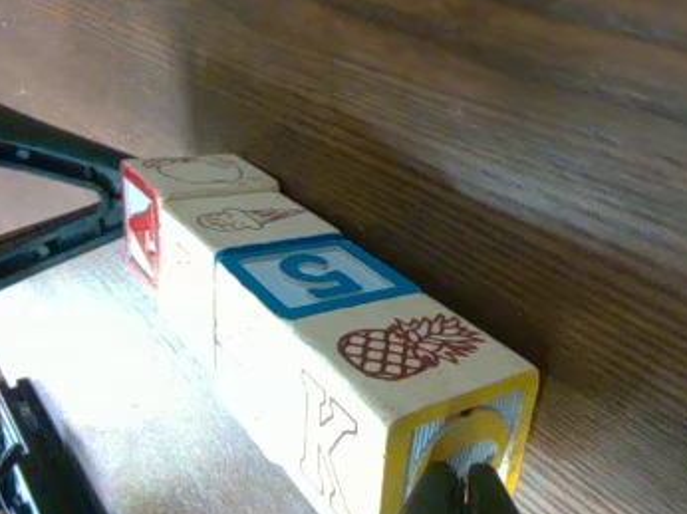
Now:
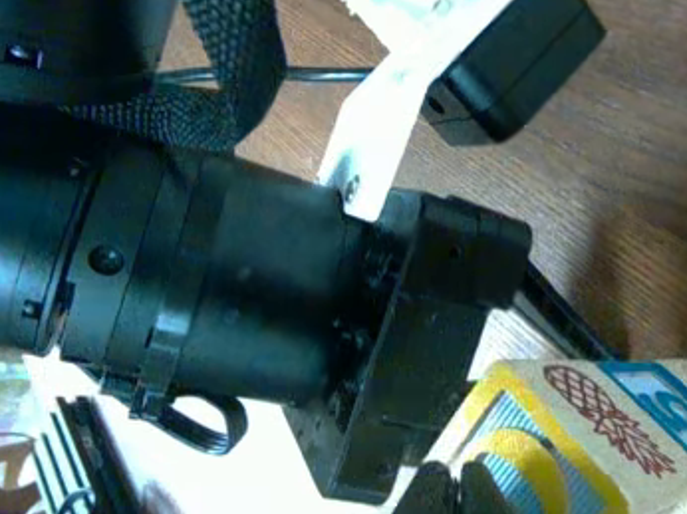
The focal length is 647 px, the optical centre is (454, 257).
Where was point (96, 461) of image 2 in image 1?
[31, 424]
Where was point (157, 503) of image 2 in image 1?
[71, 438]
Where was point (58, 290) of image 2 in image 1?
out of view
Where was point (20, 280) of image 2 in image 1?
out of view
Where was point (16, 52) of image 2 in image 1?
out of view
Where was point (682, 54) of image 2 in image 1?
out of view
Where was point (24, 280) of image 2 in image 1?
out of view
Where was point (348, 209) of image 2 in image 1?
out of view
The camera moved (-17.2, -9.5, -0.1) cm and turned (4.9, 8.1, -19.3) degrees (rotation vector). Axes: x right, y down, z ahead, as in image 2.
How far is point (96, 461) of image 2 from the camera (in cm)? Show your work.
Match in image 1: (31, 424)
Lens distortion: small
Corrected for the turn = (31, 424) rotated by (-4.9, -8.1, 19.3) degrees = (-170, 319)
Parallax in x = -170 − 96 = -266 px
Pixels from centre = -170 − 454 = -624 px
Depth = (focal length × move right − pixels from centre × move ahead) ÷ parallax = (647 × (-17.2) − (-624) × (-0.1)) ÷ (-266) = (-11128.4 − 62.4) ÷ (-266) = -11190.8 ÷ (-266) = 42.1 cm
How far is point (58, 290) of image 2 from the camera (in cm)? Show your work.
Match in image 1: out of view, so can't triangulate
Depth ≈ 12.4 cm
